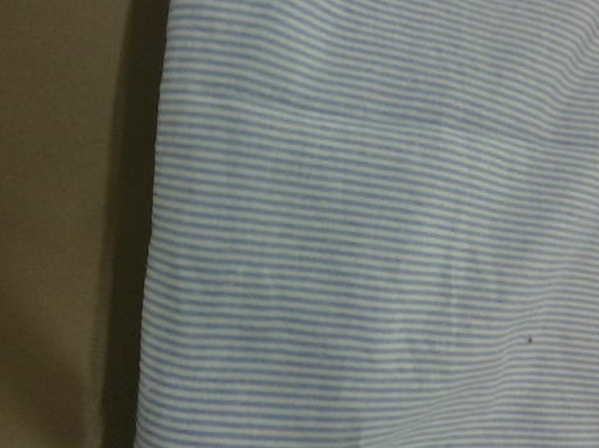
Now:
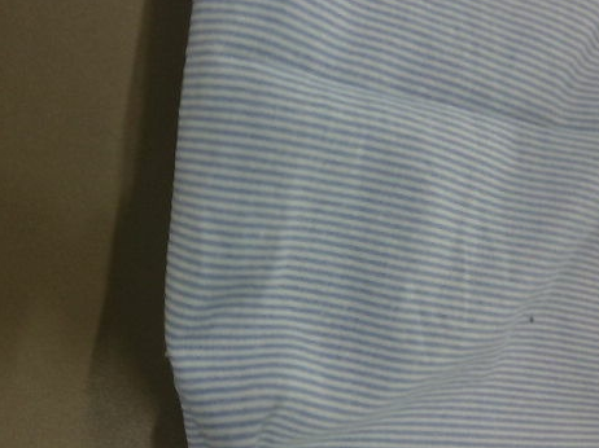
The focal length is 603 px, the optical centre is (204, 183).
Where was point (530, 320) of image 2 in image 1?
[529, 341]
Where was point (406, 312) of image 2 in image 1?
[395, 342]
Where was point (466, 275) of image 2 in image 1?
[453, 300]
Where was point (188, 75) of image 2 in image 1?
[163, 112]
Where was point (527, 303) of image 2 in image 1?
[521, 321]
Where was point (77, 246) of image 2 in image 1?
[60, 282]
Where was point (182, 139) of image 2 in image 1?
[158, 174]
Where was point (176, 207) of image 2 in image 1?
[154, 243]
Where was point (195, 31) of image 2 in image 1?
[169, 69]
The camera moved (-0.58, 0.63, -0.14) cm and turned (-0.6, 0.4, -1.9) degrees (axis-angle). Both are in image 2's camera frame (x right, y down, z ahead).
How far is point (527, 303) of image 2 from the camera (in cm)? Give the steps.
Match in image 1: (521, 321)
Lens distortion: small
With the camera's turn undone = (521, 321) rotated by (0.6, -0.4, 1.9) degrees = (510, 324)
Disparity in y = 324 - 303 = 21 px
Pixels from centre = 324 - 183 = 141 px
Depth = (focal length · move down - pixels from centre · move ahead) / disparity = (603 · 0.63 - 141 · (-0.14)) / 21 = (379.89 - (-19.74)) / 21 = 399.63 / 21 = 19.0 cm
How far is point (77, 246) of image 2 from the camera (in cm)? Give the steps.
Match in image 1: (60, 282)
Lens distortion: small
With the camera's turn undone = (60, 282) rotated by (0.6, -0.4, 1.9) degrees = (53, 271)
Disparity in y = 271 - 246 = 25 px
Pixels from centre = 271 - 183 = 88 px
Depth = (focal length · move down - pixels from centre · move ahead) / disparity = (603 · 0.63 - 88 · (-0.14)) / 25 = (379.89 - (-12.32)) / 25 = 392.21 / 25 = 15.7 cm
